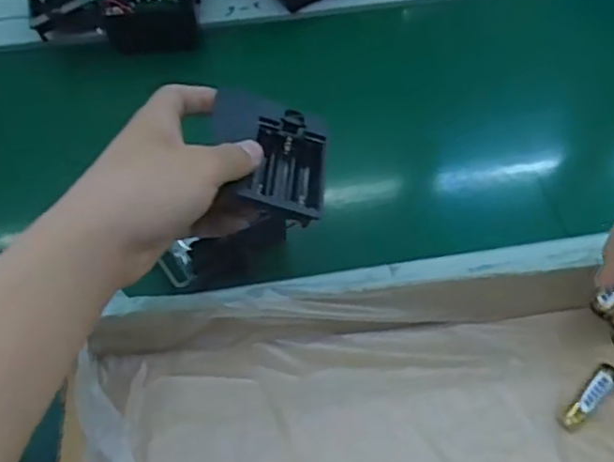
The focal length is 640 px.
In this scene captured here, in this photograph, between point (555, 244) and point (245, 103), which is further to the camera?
point (555, 244)

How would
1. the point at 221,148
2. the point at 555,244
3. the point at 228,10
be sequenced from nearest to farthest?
1. the point at 221,148
2. the point at 555,244
3. the point at 228,10

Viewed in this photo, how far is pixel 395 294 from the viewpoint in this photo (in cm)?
39.4

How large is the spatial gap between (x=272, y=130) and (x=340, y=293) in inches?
4.55

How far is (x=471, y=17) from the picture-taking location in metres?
1.189

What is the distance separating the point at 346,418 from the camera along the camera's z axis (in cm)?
38.6

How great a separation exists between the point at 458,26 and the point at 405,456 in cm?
100.5

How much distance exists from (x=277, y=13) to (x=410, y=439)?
1.470 feet

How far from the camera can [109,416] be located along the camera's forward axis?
38.5 centimetres

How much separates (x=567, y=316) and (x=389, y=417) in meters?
0.145

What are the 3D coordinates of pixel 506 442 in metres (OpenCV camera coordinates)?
(0.119, 0.126, 0.384)

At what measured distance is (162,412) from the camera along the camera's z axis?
0.392 m

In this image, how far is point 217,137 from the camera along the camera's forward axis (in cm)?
39.9

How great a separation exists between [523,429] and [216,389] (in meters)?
0.189

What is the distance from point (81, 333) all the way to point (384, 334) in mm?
197

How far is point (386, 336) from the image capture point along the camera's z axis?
1.358 ft

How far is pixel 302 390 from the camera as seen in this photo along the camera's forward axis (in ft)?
1.301

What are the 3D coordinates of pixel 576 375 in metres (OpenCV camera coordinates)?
(0.170, 0.091, 0.408)

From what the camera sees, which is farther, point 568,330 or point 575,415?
point 568,330

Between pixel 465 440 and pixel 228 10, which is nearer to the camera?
pixel 465 440

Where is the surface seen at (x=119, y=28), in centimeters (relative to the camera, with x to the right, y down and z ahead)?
(-18.2, -19.6, 61.6)

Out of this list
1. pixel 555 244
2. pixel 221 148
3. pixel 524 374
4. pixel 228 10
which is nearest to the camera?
pixel 221 148

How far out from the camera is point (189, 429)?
1.271 ft
